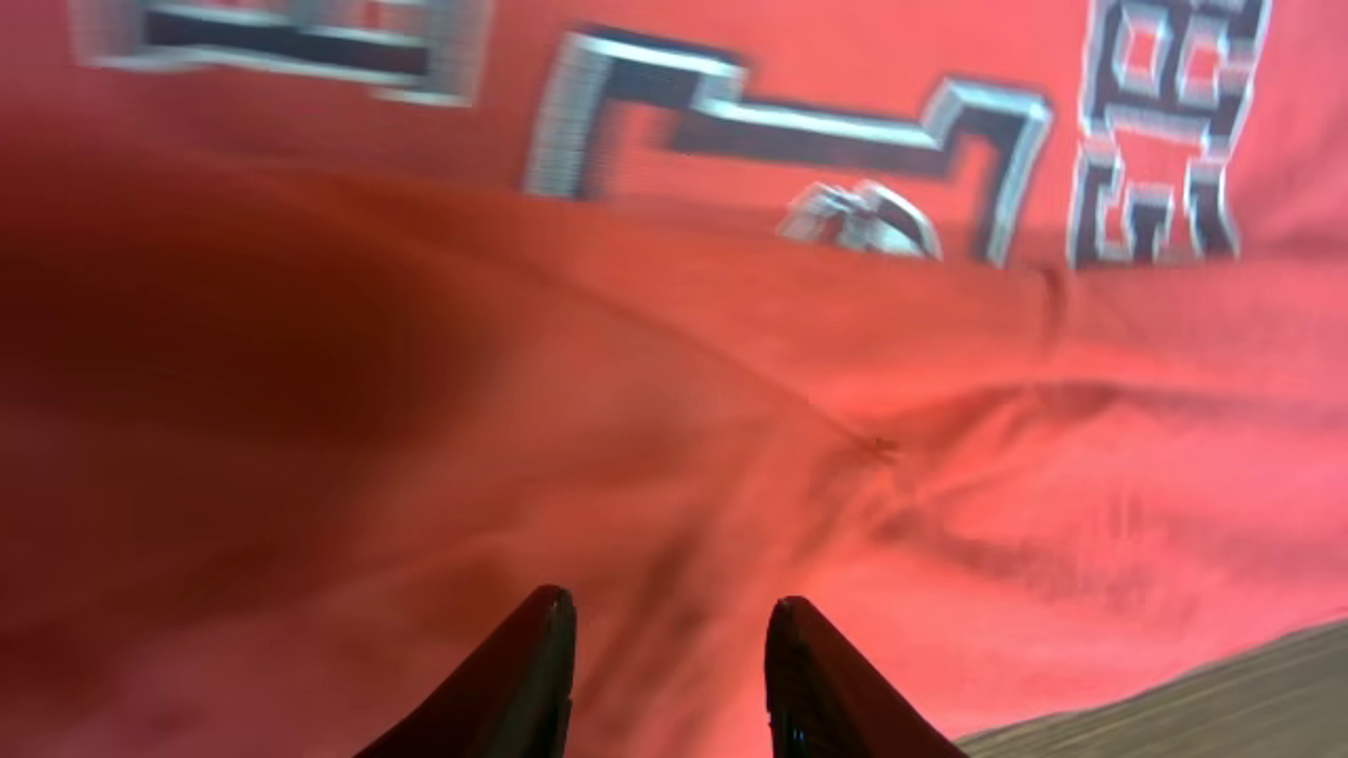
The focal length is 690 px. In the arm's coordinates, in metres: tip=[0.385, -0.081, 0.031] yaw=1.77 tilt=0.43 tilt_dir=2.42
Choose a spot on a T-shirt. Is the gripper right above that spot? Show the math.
T-shirt: pixel (401, 392)
Spot straight below the gripper: (600, 517)
Offset right in the image ≈ -0.033 m
Offset up in the image ≈ 0.027 m
Image right, in the arm's axes = (cos(yaw), sin(yaw)) = (cos(1.77), sin(1.77)) = (-0.198, 0.980)
Image up, in the arm's axes = (-sin(yaw), cos(yaw)) = (-0.980, -0.198)
Move = offset right × image right + offset up × image up = -0.033 × (-0.198, 0.980) + 0.027 × (-0.980, -0.198) = (-0.020, -0.038) m
Goal = tip + move = (0.385, -0.081) + (-0.020, -0.038) = (0.365, -0.119) m
Length of the move = √((-0.020)² + (-0.038)²) = 0.043 m
Lined up (within 0.02 m)? 0.043 ≥ 0.02, so no
